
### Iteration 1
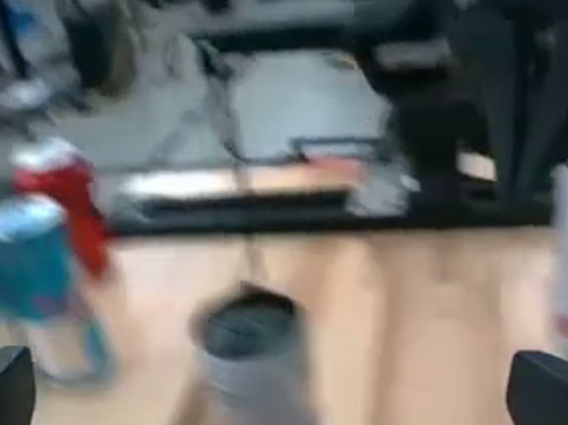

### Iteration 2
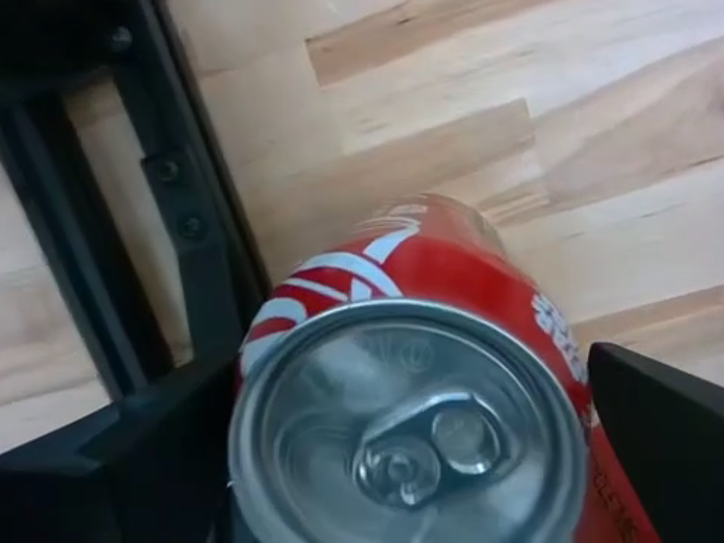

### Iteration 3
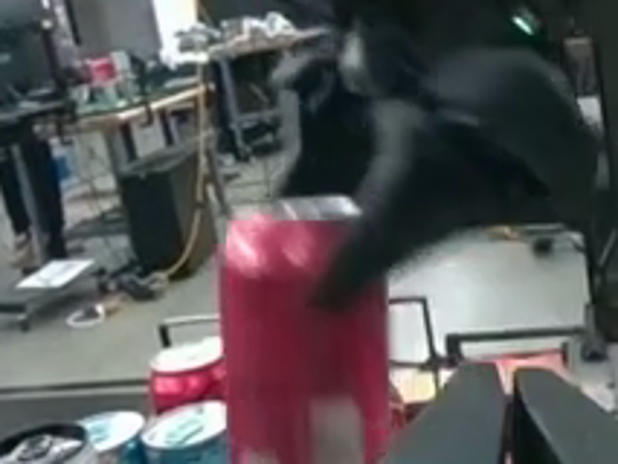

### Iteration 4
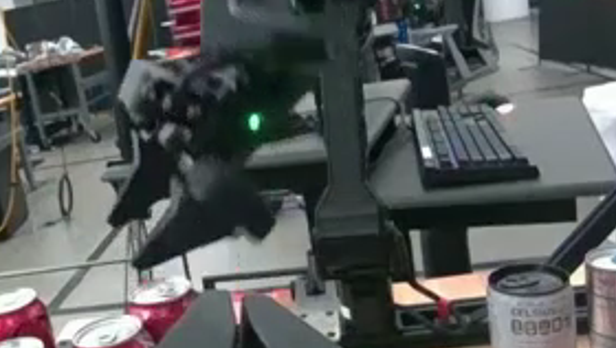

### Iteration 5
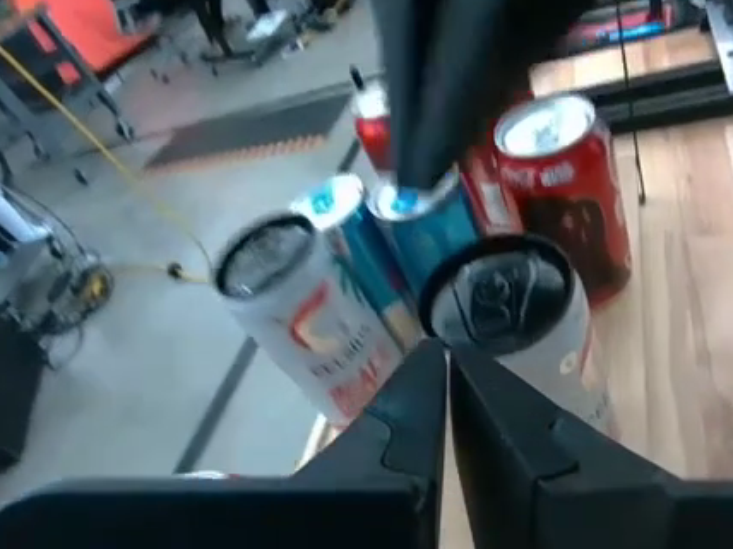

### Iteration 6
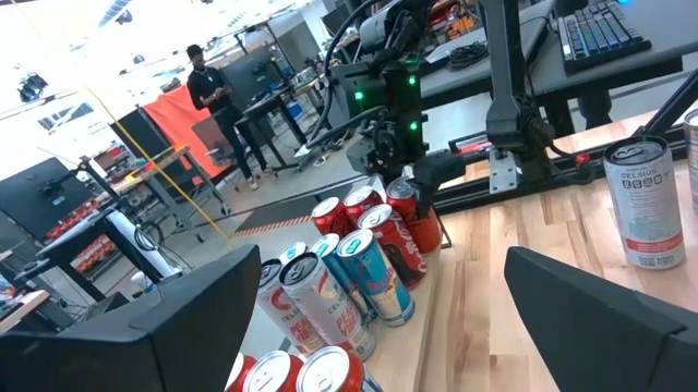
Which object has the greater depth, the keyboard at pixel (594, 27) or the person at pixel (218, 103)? the person
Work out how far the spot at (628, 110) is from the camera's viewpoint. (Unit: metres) ~2.09 meters
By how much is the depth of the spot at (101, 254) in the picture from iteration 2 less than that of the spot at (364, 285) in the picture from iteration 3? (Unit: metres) 0.15 meters
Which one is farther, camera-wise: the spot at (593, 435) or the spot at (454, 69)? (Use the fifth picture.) the spot at (454, 69)
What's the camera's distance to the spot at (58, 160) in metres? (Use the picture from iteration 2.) ~0.18 meters
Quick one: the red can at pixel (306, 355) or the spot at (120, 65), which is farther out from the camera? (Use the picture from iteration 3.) the spot at (120, 65)
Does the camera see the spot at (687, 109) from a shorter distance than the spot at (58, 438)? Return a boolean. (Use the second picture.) false
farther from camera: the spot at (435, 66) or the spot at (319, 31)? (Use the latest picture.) the spot at (319, 31)
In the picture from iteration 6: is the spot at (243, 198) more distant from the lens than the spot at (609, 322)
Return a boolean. true
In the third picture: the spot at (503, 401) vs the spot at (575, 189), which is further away the spot at (575, 189)
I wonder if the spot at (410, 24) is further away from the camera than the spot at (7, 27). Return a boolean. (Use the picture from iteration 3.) false
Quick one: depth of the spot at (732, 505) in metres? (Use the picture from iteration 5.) ~0.03 meters
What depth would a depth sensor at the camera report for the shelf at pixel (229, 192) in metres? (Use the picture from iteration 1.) ~0.82 meters
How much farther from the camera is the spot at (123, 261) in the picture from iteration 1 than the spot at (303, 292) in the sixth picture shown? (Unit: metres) 0.23 meters
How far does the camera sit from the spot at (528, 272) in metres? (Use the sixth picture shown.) ~0.09 meters
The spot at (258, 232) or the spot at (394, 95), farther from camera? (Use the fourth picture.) the spot at (394, 95)
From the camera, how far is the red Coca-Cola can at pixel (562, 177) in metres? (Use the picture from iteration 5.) ~0.28 meters
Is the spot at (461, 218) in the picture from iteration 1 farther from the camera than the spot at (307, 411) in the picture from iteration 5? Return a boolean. false
